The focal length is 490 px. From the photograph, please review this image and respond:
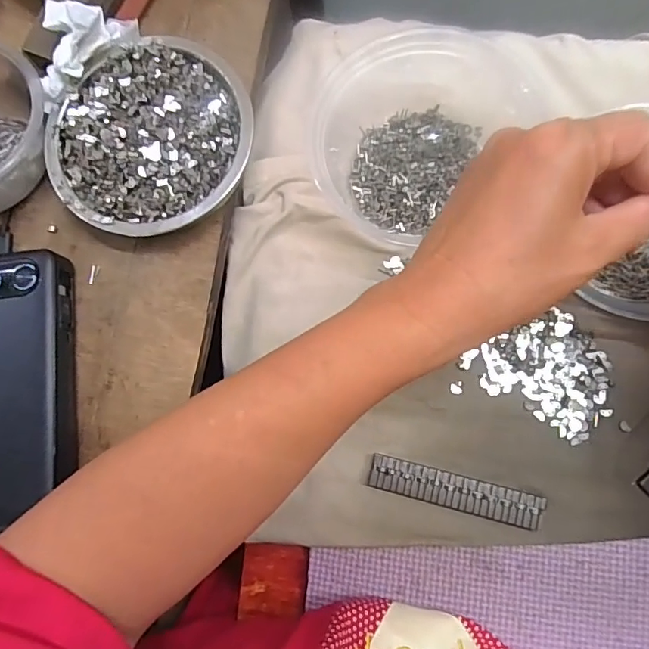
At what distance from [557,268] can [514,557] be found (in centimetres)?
18.8

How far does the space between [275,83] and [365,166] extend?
0.10 metres

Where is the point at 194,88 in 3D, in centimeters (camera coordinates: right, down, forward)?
(-7.9, -14.3, 30.0)

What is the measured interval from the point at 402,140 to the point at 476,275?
18.3 cm

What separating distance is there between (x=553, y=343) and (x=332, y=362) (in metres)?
0.17

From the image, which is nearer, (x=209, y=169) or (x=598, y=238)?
(x=598, y=238)

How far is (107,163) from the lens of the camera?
29.5 cm

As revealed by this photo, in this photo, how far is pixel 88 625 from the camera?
18.2 cm

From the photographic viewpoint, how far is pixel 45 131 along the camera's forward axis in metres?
0.29

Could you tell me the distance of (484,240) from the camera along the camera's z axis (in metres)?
0.18

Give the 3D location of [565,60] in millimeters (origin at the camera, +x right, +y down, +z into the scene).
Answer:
(166, -182, 342)

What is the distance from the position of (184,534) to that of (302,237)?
196 millimetres

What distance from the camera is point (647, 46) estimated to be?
0.34 metres

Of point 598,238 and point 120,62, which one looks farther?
point 120,62

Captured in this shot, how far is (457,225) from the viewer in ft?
0.64

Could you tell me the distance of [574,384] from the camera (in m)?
0.29

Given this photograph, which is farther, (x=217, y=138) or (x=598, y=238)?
(x=217, y=138)

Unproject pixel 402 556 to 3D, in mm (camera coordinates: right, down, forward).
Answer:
(46, 137, 292)

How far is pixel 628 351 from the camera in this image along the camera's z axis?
29.4cm

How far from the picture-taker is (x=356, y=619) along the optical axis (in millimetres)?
260
